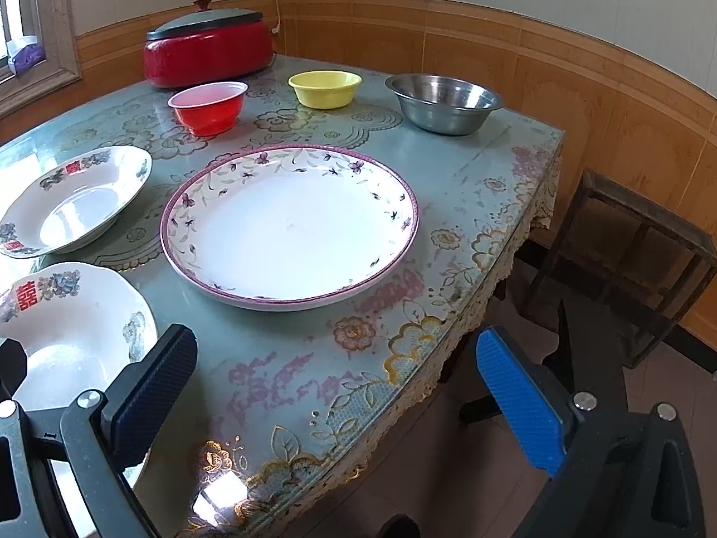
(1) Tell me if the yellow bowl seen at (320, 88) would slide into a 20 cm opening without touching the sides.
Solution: yes
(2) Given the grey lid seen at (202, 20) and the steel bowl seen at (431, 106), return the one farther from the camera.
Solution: the grey lid
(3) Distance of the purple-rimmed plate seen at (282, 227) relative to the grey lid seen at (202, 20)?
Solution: 564 mm
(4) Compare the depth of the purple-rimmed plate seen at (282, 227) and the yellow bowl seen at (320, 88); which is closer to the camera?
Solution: the purple-rimmed plate
